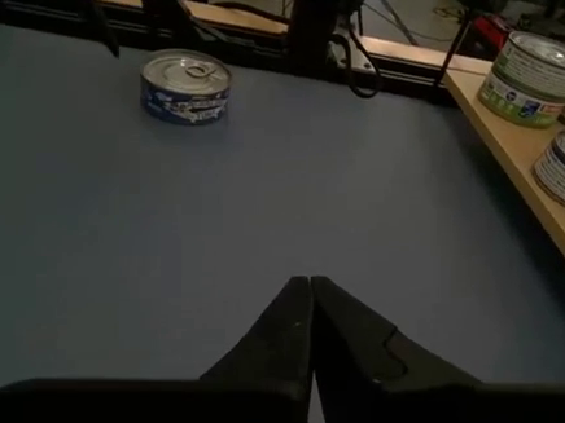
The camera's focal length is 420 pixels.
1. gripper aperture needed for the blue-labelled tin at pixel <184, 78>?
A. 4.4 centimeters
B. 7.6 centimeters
B
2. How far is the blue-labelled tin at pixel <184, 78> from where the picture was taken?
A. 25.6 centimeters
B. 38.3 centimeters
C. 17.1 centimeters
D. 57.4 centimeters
B
